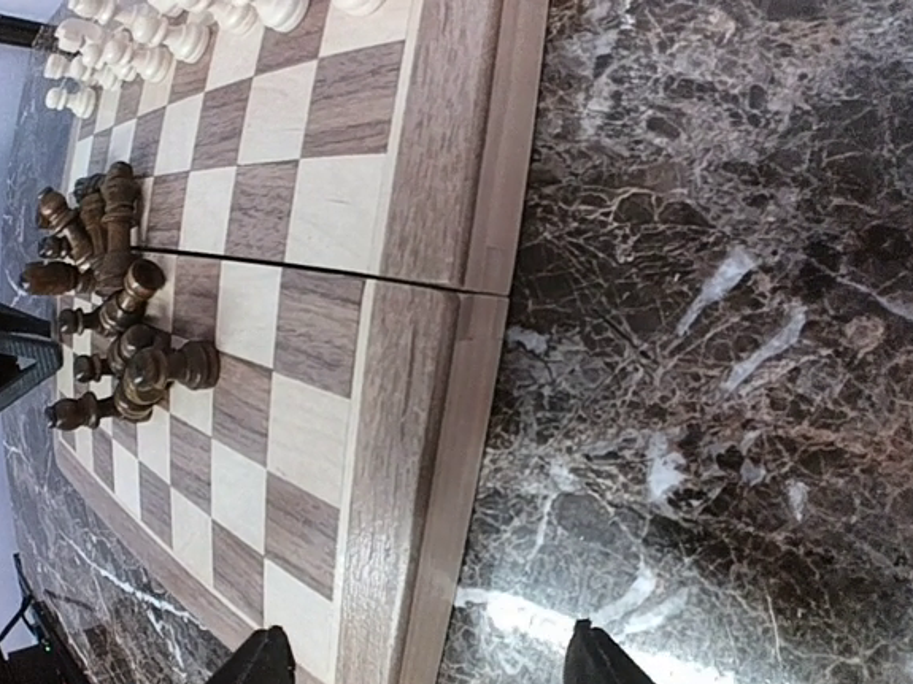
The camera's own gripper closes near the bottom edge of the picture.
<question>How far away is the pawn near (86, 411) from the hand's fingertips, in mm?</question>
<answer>186 mm</answer>
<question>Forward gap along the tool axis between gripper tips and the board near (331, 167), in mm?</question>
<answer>78 mm</answer>
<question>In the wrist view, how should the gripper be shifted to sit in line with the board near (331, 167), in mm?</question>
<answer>Left: 25 mm, up: 80 mm</answer>
